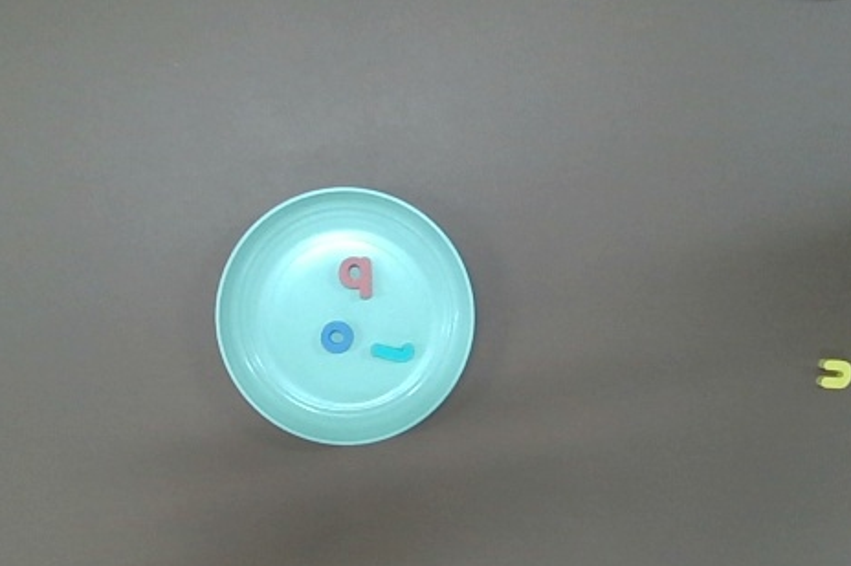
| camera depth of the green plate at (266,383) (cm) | 56 |
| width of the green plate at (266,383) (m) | 0.20 |
